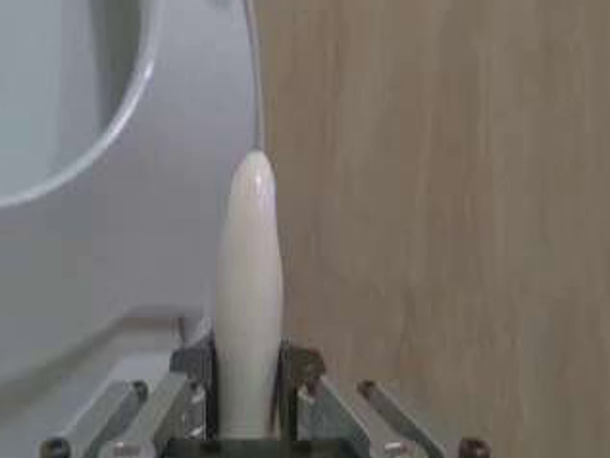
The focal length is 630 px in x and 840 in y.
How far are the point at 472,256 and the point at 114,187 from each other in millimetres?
413

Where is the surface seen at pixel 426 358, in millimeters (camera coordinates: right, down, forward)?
(116, 97, 655)

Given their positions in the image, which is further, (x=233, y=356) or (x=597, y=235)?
(x=597, y=235)

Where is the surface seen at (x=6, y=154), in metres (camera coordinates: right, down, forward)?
(-0.164, -0.030, 0.323)

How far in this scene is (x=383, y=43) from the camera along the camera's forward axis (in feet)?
2.300

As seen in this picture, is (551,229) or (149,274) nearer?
(149,274)

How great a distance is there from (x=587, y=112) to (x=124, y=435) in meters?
0.554

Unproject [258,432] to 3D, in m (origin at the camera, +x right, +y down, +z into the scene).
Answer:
(-0.015, 0.045, 0.188)

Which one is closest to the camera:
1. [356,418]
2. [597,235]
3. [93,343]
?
[356,418]

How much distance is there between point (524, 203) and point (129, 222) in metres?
0.412

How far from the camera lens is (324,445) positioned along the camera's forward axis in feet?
0.469

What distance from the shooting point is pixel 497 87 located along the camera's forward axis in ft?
2.078

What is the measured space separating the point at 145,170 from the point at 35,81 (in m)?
0.083

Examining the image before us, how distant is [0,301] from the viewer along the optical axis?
27.2 cm

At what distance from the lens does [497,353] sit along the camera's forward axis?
62.1cm

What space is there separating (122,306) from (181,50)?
113mm

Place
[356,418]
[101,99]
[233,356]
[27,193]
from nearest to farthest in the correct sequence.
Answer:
[356,418]
[233,356]
[27,193]
[101,99]

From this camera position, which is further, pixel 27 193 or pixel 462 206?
pixel 462 206

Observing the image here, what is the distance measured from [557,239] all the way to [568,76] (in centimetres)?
11.3

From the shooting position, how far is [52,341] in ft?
0.993

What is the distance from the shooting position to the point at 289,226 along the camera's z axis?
0.758 meters

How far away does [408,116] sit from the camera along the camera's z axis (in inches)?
26.74

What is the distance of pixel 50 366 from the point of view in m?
0.306
